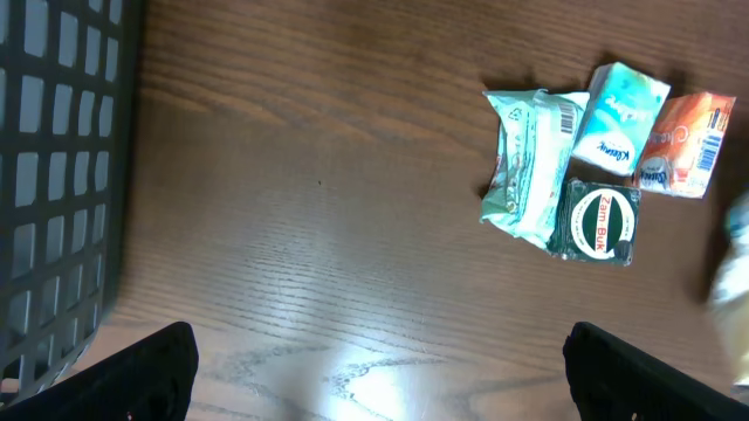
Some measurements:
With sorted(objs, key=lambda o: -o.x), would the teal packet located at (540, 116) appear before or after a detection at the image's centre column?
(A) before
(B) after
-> (A)
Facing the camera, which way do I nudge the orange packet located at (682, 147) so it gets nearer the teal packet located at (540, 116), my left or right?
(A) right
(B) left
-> (A)
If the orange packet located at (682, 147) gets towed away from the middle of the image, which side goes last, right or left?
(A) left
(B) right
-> (A)
